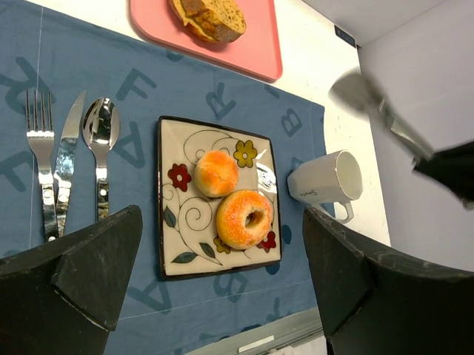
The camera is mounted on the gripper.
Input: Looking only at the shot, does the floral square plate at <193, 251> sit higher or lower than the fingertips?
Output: The floral square plate at <193, 251> is lower in the shot.
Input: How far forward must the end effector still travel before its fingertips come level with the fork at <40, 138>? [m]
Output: 0.146 m more.
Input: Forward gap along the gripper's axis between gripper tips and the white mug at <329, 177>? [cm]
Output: The white mug at <329, 177>: 21.4 cm.
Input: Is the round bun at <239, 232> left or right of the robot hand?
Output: Looks like right.
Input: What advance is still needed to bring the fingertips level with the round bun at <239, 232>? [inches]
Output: About 4.6 in along the axis.
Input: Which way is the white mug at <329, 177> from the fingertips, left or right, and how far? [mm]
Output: Probably 160 mm right.
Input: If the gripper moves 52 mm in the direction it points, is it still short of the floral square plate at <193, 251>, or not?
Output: yes
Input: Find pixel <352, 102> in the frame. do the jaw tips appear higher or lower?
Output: The jaw tips are lower in the frame.
